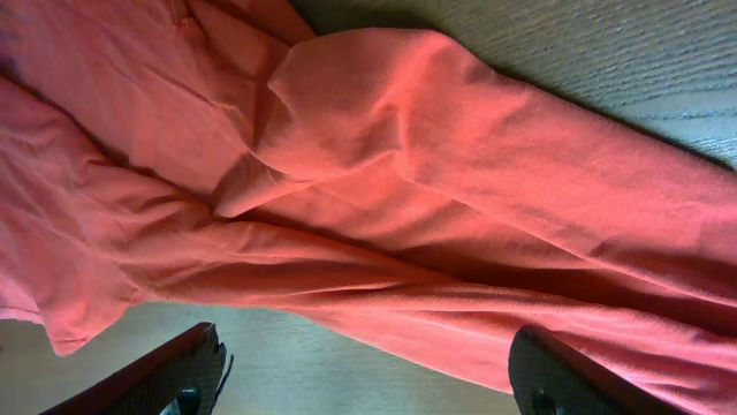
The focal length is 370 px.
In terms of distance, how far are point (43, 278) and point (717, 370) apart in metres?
0.495

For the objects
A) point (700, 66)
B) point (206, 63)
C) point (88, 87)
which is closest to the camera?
point (700, 66)

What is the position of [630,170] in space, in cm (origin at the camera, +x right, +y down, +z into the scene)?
(11.5, -1.6, 16.0)

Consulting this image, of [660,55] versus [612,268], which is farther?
[612,268]

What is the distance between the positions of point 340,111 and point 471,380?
20.0 centimetres

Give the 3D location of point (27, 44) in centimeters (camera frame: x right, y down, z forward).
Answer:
(-20.6, -9.9, 22.6)

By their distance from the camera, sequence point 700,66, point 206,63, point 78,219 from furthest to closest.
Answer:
point 78,219 → point 206,63 → point 700,66

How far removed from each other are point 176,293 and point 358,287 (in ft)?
0.450

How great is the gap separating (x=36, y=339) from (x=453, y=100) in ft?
1.687

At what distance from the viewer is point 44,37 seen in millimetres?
220

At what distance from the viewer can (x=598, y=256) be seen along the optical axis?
0.182 m

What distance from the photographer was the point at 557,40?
0.497ft

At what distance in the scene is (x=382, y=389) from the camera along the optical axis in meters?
0.286

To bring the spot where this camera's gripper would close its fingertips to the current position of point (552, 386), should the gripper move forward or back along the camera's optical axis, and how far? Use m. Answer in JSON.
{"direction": "back", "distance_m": 0.019}

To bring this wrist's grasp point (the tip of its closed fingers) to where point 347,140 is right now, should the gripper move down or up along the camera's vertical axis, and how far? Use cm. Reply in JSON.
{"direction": "up", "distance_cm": 6.3}

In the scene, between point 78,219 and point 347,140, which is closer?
point 347,140

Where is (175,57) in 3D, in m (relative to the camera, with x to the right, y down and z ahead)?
(-0.102, -0.080, 0.200)

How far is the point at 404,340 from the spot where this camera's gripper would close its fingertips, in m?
0.161

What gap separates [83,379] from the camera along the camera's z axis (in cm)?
42.8

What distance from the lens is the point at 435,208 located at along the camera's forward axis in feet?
0.658

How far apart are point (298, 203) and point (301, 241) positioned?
0.023 meters

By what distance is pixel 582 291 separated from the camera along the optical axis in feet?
0.653

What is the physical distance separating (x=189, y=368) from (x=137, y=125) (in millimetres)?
202

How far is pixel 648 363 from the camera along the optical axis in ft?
0.667

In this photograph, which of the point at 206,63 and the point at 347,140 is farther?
the point at 206,63

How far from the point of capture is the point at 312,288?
214 mm

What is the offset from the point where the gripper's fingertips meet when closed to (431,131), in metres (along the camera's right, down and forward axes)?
(0.031, -0.070, 0.081)
